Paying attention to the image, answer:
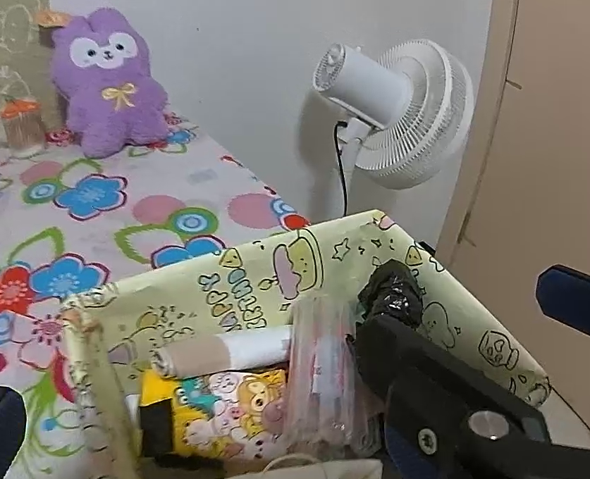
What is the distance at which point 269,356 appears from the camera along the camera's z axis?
23.0 cm

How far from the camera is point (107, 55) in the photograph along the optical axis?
1.599 feet

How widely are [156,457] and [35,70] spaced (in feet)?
1.898

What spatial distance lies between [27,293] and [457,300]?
1.059ft

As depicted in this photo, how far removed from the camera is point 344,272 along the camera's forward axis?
0.275 metres

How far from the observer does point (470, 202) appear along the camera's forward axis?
1.262 metres

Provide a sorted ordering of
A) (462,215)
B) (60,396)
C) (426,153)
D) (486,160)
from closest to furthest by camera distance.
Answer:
1. (60,396)
2. (426,153)
3. (486,160)
4. (462,215)

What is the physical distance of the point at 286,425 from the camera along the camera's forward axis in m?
0.188

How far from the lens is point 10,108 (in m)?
0.445

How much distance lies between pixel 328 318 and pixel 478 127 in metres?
1.116

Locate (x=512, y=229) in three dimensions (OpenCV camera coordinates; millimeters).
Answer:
(637, -38, 1152)

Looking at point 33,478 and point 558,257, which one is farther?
point 558,257

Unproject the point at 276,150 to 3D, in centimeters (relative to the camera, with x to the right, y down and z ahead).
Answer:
(-3.4, -18.2, 87.7)

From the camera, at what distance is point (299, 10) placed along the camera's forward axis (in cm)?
72.9

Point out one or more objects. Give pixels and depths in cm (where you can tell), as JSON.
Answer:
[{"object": "white standing fan", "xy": [402, 113], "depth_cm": 72.1}, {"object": "clear packet", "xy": [321, 387]}, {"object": "purple plush", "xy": [110, 91], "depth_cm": 48.6}, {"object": "small orange-lidded jar", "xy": [22, 122], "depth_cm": 47.1}, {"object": "paper roll", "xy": [234, 349], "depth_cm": 21.9}, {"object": "cartoon tissue pack", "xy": [234, 408], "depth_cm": 19.8}]

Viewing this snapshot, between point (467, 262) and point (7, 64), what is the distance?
1.330 metres

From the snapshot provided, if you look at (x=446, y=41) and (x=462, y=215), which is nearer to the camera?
(x=446, y=41)

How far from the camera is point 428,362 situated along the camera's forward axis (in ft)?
0.276
